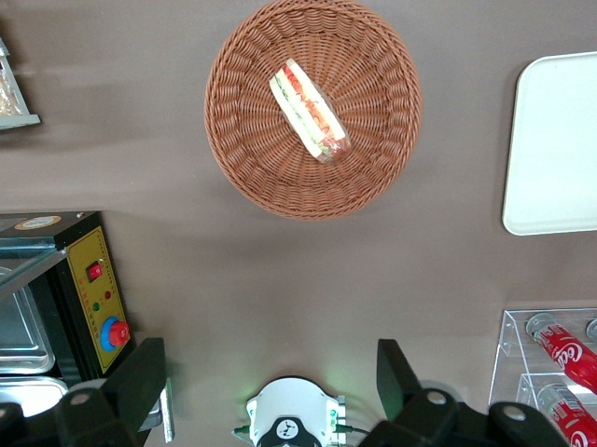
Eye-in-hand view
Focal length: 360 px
For the surface at <350, 200> versus the surface at <557, 284>, closer to the camera is the surface at <350, 200>.
Between the surface at <17, 289> and the basket at <252, 140>, the one closer to the camera is the surface at <17, 289>.
The surface at <276, 44> lies at roughly 19.6 in from the camera.
The actual distance between the basket at <252, 140> and the surface at <579, 147> is close to 19.4 in.
The depth of the surface at <579, 147> is 21.3 in.
The camera is separated from the surface at <387, 394> by 5.1 in.
Along the camera's viewing axis, the surface at <404, 79> is 18.5 in out.
